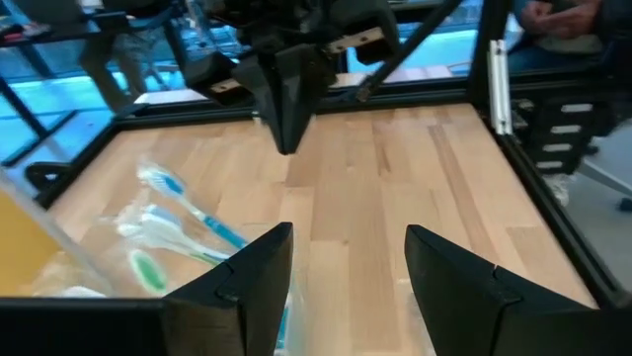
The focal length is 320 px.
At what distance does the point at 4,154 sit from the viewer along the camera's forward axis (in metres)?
2.372

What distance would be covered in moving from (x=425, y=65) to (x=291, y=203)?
0.471 metres

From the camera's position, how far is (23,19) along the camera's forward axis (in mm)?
1879

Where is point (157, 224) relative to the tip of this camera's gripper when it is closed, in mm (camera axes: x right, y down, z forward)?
(-125, 12, 116)

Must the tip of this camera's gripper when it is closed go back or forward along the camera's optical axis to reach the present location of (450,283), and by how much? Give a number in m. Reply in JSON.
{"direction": "back", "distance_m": 0.033}

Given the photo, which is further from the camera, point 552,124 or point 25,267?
point 552,124

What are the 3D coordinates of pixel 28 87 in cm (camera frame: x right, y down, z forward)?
(-309.5, -99.4, 336.7)

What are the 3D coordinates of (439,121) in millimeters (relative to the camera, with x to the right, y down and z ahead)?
(215, -107, 568)

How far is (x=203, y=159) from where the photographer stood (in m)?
0.562

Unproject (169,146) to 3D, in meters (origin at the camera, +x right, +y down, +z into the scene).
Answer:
(-0.285, -0.065, 0.606)

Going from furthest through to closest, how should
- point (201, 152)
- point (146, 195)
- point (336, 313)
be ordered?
1. point (201, 152)
2. point (146, 195)
3. point (336, 313)

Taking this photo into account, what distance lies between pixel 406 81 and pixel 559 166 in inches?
14.52

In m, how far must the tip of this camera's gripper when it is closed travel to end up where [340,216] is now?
0.319

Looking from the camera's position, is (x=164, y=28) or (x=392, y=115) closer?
(x=392, y=115)

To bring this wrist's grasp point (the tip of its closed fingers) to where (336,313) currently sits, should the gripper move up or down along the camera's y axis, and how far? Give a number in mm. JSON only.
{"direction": "down", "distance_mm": 118}

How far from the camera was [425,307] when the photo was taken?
9.0 centimetres

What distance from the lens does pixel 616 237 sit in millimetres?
1184

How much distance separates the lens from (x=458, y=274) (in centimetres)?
7.2

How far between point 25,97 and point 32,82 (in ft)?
1.034

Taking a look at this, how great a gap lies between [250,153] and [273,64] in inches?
12.33

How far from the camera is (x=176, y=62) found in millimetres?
2147

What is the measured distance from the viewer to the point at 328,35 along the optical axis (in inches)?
9.75

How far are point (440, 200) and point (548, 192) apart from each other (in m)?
0.136

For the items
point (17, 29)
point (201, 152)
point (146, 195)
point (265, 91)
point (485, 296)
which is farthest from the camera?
point (17, 29)

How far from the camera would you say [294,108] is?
0.252 m

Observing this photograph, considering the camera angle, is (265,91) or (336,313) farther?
(336,313)

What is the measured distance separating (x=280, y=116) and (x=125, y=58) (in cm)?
217.9
